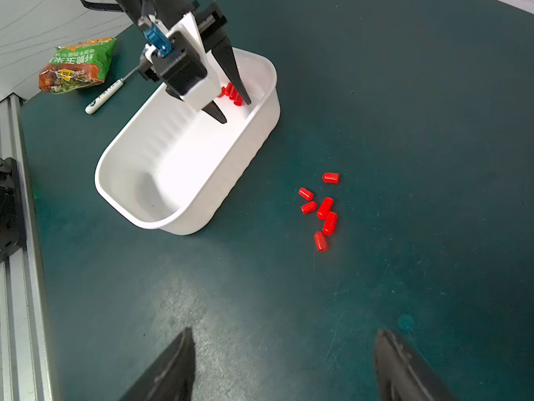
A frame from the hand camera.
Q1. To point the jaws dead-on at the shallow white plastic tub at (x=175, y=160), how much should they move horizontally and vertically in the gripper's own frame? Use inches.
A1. left 6.4 inches, down 2.0 inches

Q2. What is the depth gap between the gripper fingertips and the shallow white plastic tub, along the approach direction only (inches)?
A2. approx. 13.0 inches

